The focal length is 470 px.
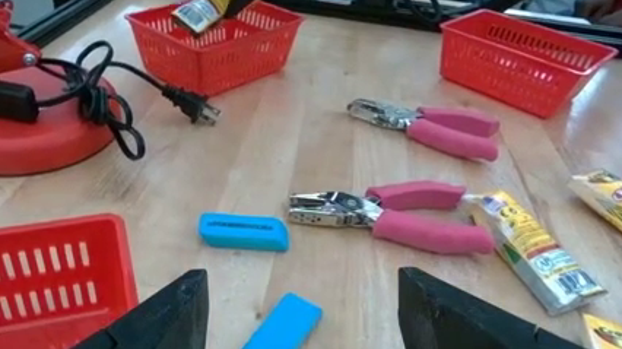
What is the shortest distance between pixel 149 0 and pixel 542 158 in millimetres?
552

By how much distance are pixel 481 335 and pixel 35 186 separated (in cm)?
33.7

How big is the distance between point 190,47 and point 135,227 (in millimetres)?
192

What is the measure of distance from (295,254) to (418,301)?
0.220m

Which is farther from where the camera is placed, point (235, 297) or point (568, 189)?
point (568, 189)

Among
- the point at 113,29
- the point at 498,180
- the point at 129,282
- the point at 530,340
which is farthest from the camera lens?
the point at 113,29

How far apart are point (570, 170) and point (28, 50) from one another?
466 mm

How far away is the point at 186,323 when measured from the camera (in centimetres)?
8.1

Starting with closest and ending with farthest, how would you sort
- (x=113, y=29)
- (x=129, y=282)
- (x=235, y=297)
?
(x=129, y=282), (x=235, y=297), (x=113, y=29)

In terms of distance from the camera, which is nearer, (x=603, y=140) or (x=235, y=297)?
(x=235, y=297)

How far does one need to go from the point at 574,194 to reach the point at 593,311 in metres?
0.132

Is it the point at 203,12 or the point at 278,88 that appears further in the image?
the point at 278,88

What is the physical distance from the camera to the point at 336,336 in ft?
0.868

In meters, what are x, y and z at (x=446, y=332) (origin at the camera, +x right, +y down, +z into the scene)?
(0.023, 0.028, 0.084)

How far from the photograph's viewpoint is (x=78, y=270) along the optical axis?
0.766ft

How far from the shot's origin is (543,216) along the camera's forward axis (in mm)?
387

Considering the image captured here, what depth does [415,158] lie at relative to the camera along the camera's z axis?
43.0 centimetres

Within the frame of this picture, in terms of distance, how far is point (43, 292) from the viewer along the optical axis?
23.0cm

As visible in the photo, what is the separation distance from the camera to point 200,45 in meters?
0.539

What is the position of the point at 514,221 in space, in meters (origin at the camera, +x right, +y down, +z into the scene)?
(0.136, 0.032, 0.336)

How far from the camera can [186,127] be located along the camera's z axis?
0.417 metres

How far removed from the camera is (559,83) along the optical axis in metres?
0.504

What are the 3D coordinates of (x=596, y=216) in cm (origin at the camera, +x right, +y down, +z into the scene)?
(22.2, 3.4, 39.7)
